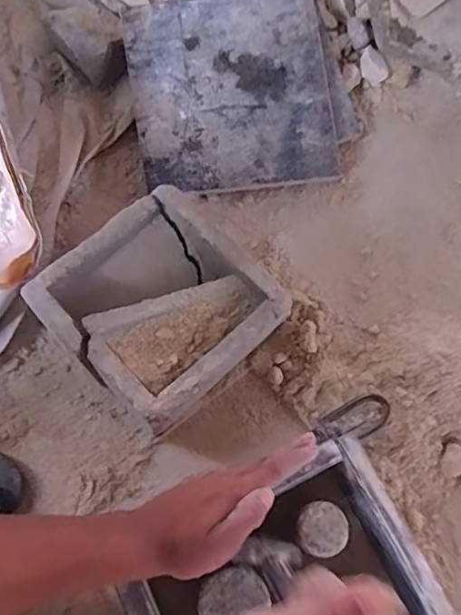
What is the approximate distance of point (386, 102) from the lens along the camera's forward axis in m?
0.754

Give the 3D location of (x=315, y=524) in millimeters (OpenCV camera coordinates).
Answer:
(73, 186, 468)

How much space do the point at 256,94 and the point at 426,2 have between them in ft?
0.807

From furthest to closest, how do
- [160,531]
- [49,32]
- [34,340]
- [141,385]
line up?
[49,32] > [34,340] > [141,385] > [160,531]

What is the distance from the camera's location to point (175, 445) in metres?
0.595

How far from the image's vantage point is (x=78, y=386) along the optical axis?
2.000 ft

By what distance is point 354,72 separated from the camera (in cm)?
75.6

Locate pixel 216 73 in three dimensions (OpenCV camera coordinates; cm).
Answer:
(-1.8, -29.9, 68.7)

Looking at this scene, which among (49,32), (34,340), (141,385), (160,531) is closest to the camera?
(160,531)

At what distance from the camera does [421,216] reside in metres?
0.705

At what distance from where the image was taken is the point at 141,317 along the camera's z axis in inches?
21.37

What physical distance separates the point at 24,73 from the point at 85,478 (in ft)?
1.772

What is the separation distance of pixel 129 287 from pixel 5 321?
0.142 metres

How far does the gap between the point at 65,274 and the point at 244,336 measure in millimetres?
195

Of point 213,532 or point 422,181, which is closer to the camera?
point 213,532

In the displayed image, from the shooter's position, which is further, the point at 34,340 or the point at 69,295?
the point at 34,340

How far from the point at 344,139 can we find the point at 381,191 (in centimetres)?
8.4

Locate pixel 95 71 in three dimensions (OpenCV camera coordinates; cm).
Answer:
(-18.0, -31.6, 71.7)

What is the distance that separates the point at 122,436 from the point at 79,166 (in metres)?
0.347

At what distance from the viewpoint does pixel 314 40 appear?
0.700m

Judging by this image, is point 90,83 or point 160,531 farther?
point 90,83

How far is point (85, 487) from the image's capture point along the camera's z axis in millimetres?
573

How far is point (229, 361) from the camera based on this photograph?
1.752 feet
